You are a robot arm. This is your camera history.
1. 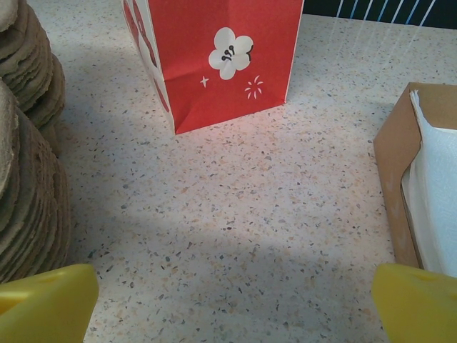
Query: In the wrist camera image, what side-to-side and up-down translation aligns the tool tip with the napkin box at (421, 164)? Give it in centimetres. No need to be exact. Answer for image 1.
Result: 11 centimeters to the right and 1 centimeter up
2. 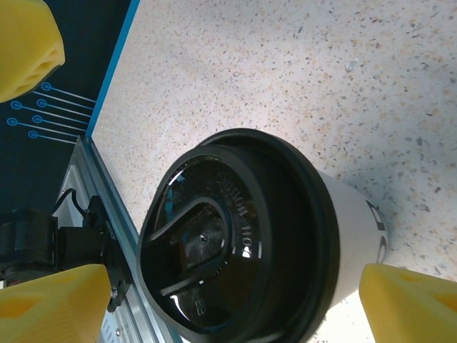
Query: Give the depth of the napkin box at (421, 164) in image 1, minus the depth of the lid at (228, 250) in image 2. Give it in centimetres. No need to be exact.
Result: 6 centimeters
